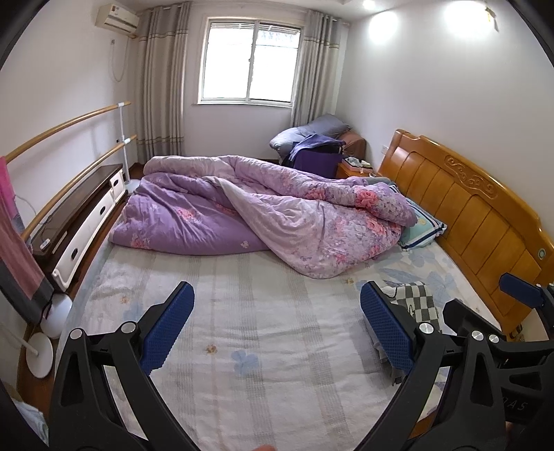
Q1. Determine whether the spot at 145,222 is positioned at a distance of less than 15 inches from the camera. (Y/N)
A1. N.

Q2. Is the camera closer to the spot at 305,244 than to the spot at 179,125? (Y/N)
A2. Y.

Q3. Which is the far one, the spot at 236,326 or the spot at 254,103?
A3. spot at 254,103

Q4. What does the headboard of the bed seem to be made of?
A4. Wood

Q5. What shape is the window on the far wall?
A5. Rectangular

Q6. If you measured from the camera, would the purple floral quilt near 277,211 or the bed sheet near 263,312 be closer?
A6. bed sheet

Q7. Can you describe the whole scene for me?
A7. This is a bedroom with a large bed covered by a pale sheet, with a purple and pink floral quilt bunched up toward the far side. A bright window with grey curtains is on the back wall, and an air conditioner hangs high on the left. Black gripper fingers reach into the view from the bottom.

